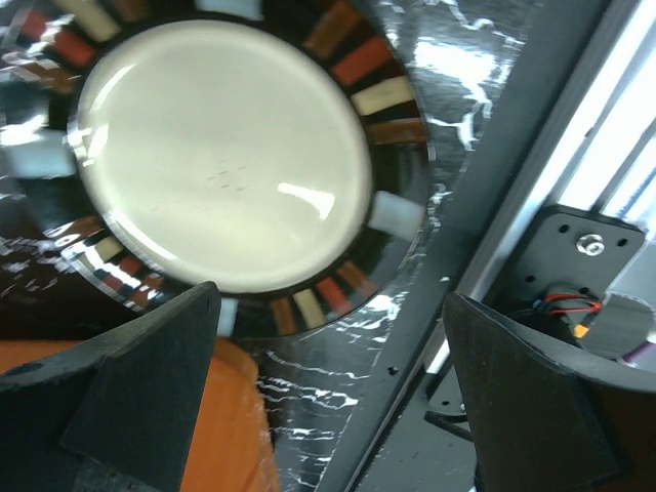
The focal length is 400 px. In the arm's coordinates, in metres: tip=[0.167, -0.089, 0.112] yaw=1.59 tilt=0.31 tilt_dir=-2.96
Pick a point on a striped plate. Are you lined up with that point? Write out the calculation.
Striped plate: at (226, 153)
Spot straight below the gripper: (337, 194)
Error right in the image ≈ -0.063 m
Error up in the image ≈ 0.023 m
Image right, in the arm's axes = (cos(yaw), sin(yaw)) = (cos(1.59), sin(1.59)) = (-0.019, 1.000)
Image up, in the arm's axes = (-sin(yaw), cos(yaw)) = (-1.000, -0.019)
Move = error right × image right + error up × image up = -0.063 × (-0.019, 1.000) + 0.023 × (-1.000, -0.019) = (-0.022, -0.063) m
Target = tip + move = (0.167, -0.089) + (-0.022, -0.063) = (0.145, -0.152) m
Length of the move = √((-0.022)² + (-0.063)²) = 0.067 m
Lined up (within 0.02 m)? 0.067 ≥ 0.02, so no
